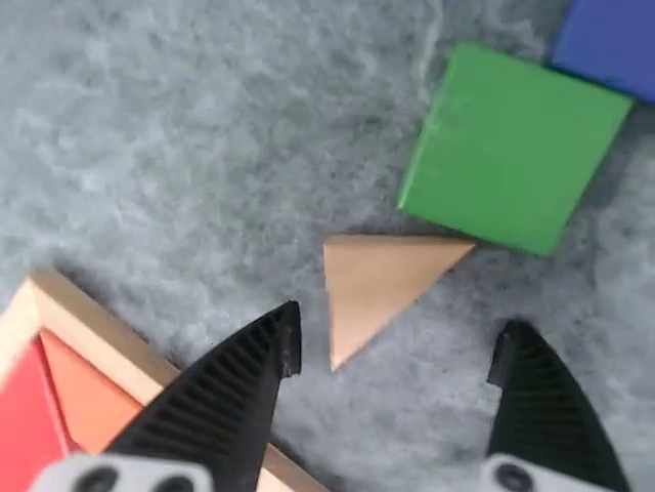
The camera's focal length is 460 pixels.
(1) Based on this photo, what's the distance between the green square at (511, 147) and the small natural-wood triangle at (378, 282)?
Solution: 0.041 m
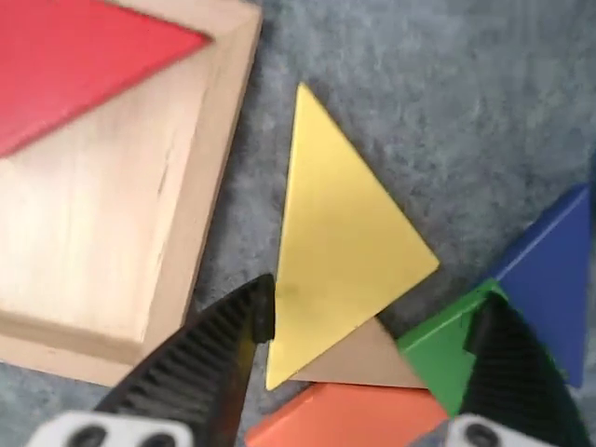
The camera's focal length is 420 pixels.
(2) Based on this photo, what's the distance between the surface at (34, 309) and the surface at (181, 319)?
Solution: 0.049 m
